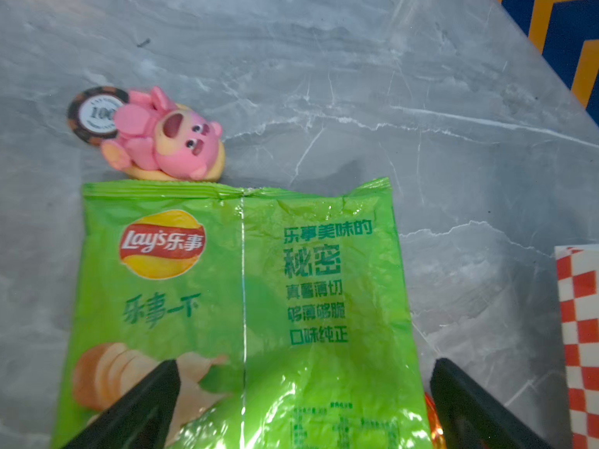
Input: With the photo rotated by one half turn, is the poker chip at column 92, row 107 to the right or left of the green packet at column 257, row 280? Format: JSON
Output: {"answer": "right"}
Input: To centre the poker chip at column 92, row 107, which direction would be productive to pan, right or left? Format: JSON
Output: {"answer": "left"}
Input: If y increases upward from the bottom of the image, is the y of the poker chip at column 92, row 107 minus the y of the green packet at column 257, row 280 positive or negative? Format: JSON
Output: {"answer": "positive"}
